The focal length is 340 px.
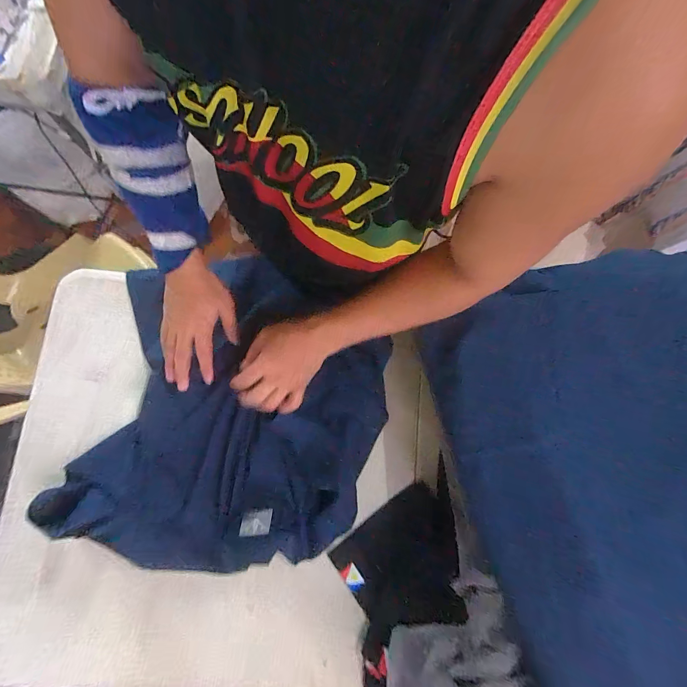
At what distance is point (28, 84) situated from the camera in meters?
0.645

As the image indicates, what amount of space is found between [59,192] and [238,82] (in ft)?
5.218

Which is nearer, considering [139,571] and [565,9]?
[565,9]

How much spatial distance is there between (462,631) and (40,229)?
201.1cm

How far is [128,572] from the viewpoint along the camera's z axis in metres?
0.497

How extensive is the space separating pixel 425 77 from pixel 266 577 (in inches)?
23.67

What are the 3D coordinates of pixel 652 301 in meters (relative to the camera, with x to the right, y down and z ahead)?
(0.495, -0.068, 0.546)

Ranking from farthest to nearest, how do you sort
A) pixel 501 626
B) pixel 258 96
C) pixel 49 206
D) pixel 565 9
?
pixel 49 206 → pixel 501 626 → pixel 258 96 → pixel 565 9

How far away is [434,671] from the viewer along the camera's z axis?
1.310 feet

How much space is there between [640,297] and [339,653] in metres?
0.724

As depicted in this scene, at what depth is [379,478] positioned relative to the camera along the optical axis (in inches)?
20.72

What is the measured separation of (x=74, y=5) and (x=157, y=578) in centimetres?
65.2

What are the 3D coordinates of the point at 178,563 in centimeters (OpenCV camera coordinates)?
(-23.5, 31.4, 48.6)

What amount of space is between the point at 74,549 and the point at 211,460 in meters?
0.239

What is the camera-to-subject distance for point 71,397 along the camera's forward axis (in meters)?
0.534

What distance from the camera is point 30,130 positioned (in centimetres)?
120.8

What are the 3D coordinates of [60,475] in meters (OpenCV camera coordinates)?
(-0.420, 0.196, 0.506)

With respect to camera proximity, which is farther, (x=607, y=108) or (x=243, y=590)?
(x=243, y=590)

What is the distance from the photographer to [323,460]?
524 mm

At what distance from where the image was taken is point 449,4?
0.494 feet

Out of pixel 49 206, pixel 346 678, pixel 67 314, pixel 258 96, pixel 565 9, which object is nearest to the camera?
pixel 565 9

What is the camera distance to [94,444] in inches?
20.70

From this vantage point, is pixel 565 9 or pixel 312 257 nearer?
pixel 565 9
